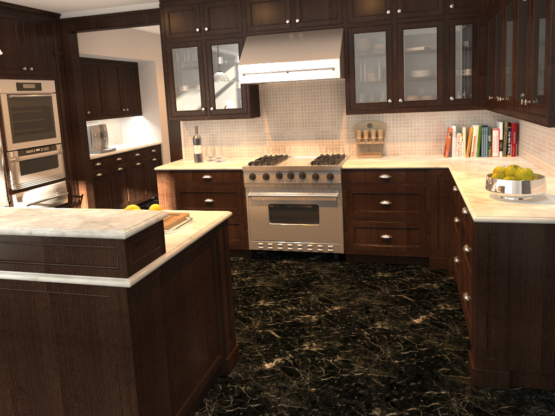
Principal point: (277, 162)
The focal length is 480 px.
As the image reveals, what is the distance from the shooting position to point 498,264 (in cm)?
238

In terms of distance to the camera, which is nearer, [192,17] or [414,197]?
[414,197]

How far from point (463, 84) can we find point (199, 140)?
254 centimetres

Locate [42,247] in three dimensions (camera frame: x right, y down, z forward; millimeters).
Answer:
(-916, 329, 1865)

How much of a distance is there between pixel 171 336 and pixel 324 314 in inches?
60.0

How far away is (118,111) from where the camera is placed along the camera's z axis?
6973 millimetres

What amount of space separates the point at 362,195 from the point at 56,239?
2889mm

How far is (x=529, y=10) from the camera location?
2.58 metres

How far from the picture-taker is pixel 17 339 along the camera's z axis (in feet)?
6.46

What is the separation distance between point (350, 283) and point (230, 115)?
200cm

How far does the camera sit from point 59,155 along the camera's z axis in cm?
539

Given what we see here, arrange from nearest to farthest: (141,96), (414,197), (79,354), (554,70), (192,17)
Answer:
(79,354), (554,70), (414,197), (192,17), (141,96)

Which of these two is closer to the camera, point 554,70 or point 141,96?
point 554,70

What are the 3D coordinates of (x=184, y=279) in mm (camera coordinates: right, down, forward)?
(-439, 547, 2248)

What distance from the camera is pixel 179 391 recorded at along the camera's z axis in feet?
7.20

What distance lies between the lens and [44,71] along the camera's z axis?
522cm

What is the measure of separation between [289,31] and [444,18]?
4.51 feet

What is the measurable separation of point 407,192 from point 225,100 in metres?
1.97

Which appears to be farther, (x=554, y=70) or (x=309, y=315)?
(x=309, y=315)

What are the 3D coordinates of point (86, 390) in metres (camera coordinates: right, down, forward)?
(-0.76, 0.91, 1.91)

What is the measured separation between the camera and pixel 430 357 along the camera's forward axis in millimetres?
2778

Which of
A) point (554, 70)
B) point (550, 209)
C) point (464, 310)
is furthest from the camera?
point (464, 310)

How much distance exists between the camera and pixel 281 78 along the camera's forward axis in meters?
4.27
